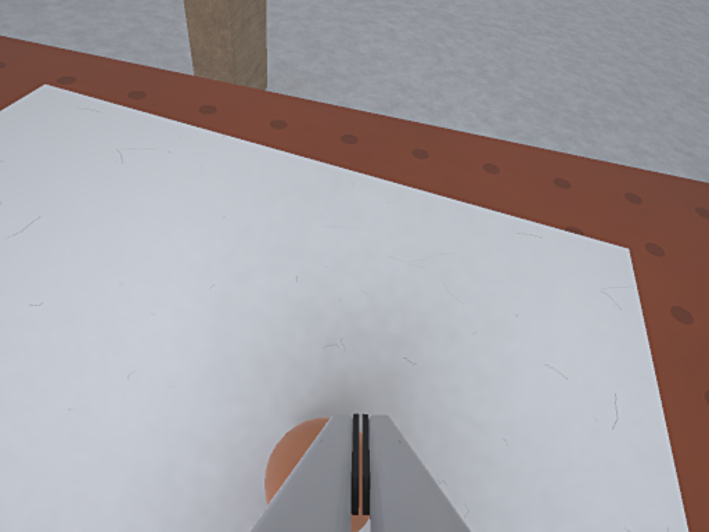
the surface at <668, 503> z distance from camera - 0.183 meters.
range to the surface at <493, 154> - 0.339 meters.
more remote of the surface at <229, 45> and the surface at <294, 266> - The surface at <229, 45>.
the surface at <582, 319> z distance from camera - 0.242 meters.
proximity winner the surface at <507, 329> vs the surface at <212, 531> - The surface at <212, 531>.
